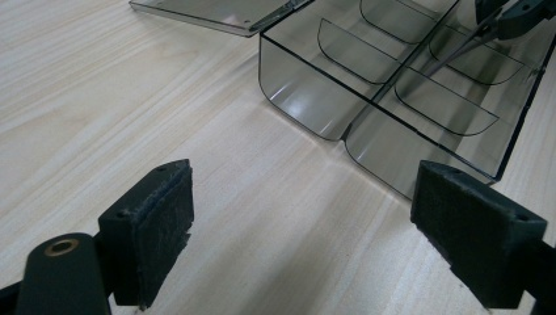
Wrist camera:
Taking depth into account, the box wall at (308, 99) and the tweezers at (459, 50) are 119 millimetres apart.
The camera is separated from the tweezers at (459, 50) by 187 millimetres.
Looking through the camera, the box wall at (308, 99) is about 148 millimetres away.
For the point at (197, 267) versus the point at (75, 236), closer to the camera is the point at (75, 236).
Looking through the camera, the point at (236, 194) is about 145 millimetres away.
